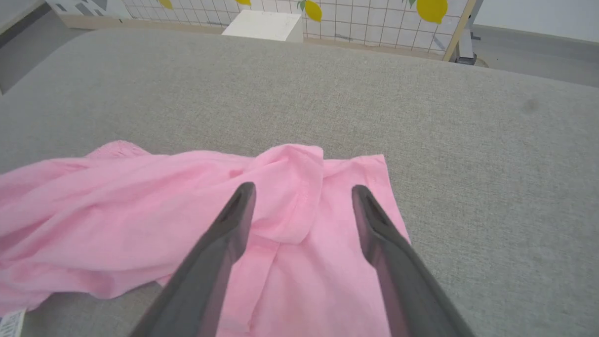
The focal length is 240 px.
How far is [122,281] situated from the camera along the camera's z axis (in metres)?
0.170

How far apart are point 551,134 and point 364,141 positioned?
6.70 inches

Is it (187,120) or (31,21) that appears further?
(31,21)

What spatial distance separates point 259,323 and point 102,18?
148.6 centimetres

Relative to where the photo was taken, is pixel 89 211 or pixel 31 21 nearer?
pixel 89 211

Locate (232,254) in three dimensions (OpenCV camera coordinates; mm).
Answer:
(-22, 28, 80)

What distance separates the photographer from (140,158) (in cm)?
18.6

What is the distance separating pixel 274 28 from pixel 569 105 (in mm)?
722

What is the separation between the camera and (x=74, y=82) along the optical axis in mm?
334

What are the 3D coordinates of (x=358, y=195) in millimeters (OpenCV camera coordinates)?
(24, 11, 99)

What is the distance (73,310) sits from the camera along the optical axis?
0.178m

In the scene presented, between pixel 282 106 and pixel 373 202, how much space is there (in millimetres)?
189

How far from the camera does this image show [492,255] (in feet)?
0.553

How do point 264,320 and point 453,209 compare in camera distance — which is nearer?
point 264,320

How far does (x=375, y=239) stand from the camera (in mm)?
82

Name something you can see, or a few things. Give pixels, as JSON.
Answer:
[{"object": "garment", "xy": [284, 188]}]

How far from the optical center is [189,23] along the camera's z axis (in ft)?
3.096

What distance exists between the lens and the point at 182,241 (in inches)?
5.97
